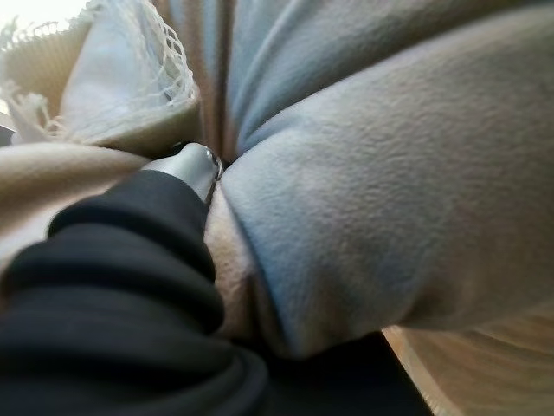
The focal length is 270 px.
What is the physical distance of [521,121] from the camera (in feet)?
0.181

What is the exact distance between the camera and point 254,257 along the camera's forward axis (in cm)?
6.8

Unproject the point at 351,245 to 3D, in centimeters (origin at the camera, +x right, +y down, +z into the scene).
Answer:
(2.1, 1.2, 6.2)

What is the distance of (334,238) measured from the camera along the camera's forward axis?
0.205 ft

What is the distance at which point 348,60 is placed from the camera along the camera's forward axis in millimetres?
68

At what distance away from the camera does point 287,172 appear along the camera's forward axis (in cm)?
6.9

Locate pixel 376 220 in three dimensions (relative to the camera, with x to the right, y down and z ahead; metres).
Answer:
(0.026, 0.006, 0.061)

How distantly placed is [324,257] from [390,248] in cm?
1.5

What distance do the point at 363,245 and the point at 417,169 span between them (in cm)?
2.0

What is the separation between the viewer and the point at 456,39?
2.34 inches

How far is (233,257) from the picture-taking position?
0.068 meters

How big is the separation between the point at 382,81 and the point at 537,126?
3.0cm

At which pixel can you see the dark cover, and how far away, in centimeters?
(112,286), 5.0 centimeters

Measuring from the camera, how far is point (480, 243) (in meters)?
0.060

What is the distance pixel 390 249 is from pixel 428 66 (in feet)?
0.134
